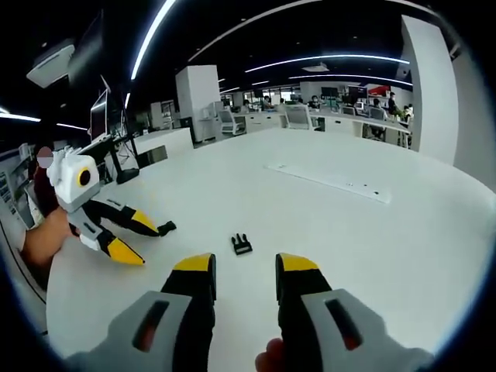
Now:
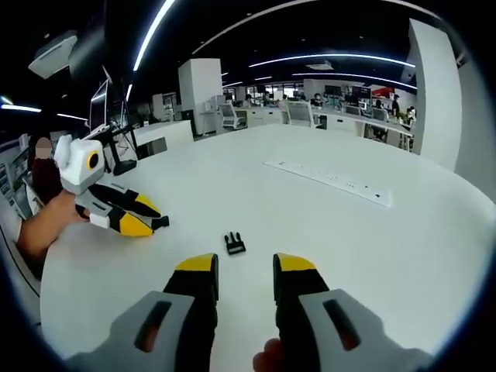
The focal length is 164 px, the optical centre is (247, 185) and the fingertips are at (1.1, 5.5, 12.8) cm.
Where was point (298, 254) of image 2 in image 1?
[301, 254]
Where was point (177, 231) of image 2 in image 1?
[181, 237]
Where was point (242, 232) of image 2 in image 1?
[247, 234]
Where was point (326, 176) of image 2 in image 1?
[326, 177]
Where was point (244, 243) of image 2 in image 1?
[251, 243]
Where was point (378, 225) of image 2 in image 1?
[378, 221]
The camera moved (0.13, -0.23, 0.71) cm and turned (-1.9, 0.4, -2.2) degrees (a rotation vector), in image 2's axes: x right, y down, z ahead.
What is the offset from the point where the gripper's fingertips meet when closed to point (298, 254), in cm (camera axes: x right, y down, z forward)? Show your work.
Same point in image 1: (301, 254)
Lens distortion: small
With the camera's turn undone = (301, 254) rotated by (1.9, -0.4, 2.2) degrees = (296, 249)
Disparity in y = 249 − 254 = -5 px, too small to triangulate
Depth ≈ 16.3 cm
Right of the camera ≈ 5.7 cm
Down from the camera ≈ 7.6 cm
Offset = (right, down, depth) − fingertips = (5.7, 7.6, 16.3) − (1.1, 5.5, 12.8) = (4.6, 2.1, 3.5) cm
Between the fingers? no
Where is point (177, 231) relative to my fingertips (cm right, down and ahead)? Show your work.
Same point in image 1: (181, 237)
Lens distortion: small
With the camera's turn undone = (181, 237) rotated by (1.9, -0.4, 2.2) degrees = (178, 229)
Disparity in y = 229 − 231 = -2 px, too small to triangulate
Depth ≈ 20.9 cm
Right of the camera ≈ -9.7 cm
Down from the camera ≈ 6.4 cm
Offset = (right, down, depth) − fingertips = (-9.7, 6.4, 20.9) − (1.1, 5.5, 12.8) = (-10.8, 0.9, 8.1) cm
Between the fingers? no
